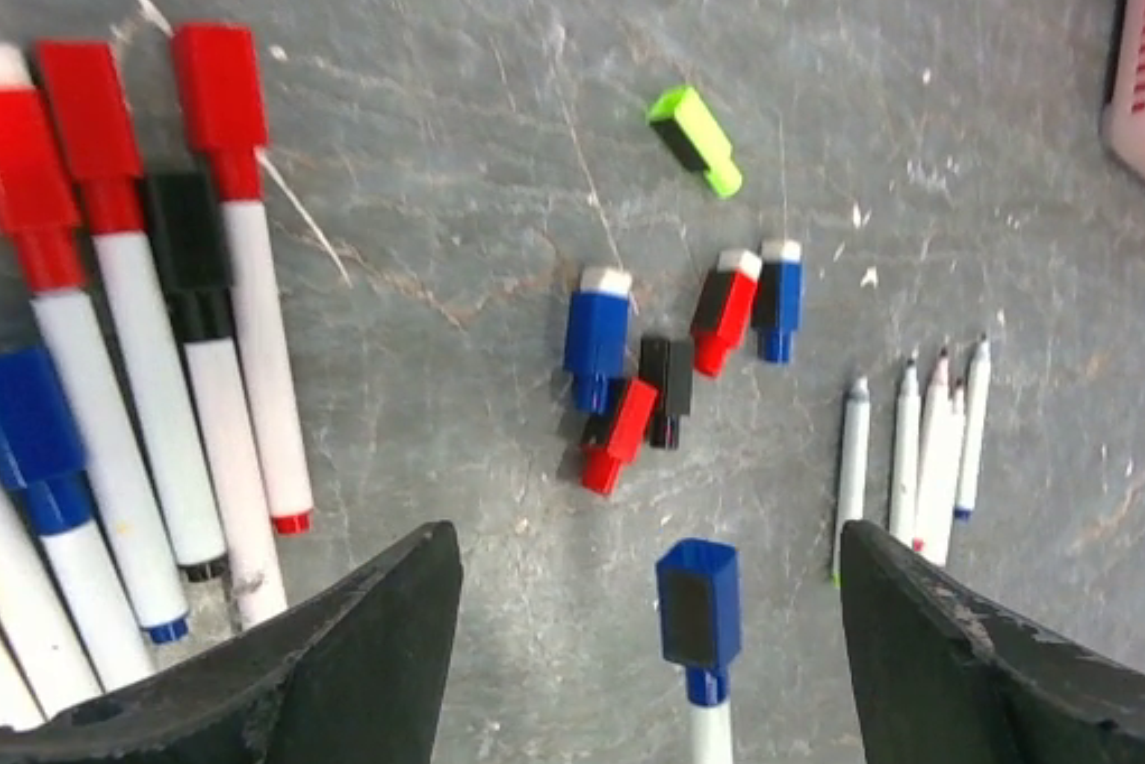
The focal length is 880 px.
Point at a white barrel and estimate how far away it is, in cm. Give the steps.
Location: (124, 256)
Edges: (119, 233), (203, 563)
Size in the image = √((203 − 119)² + (563 − 233)²) = 341 px
Physical size ≈ 6.7 cm
Depth = focal length × physical size ÷ size in the image = 880 × 6.7 ÷ 341 = 17.3 cm
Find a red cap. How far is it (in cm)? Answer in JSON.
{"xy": [75, 68], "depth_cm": 15.2}
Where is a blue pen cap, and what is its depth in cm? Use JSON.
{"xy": [14, 397], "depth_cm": 15.2}
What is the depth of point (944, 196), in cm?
37.4
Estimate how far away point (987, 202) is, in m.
0.40
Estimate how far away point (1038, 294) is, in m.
0.44
